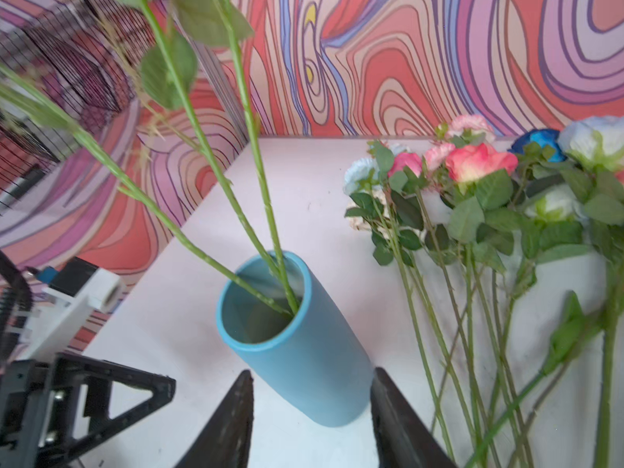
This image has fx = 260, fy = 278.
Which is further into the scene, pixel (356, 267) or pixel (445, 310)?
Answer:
pixel (356, 267)
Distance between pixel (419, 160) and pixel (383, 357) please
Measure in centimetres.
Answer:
approx 27.0cm
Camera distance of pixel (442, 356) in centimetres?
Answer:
It's 31.6cm away.
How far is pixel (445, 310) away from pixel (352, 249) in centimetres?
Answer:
Just about 16.3cm.
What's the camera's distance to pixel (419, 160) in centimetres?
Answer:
The depth is 40.1cm.
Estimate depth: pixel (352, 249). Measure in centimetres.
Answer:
44.8cm or so.
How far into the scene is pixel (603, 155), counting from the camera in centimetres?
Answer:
About 32.9cm.
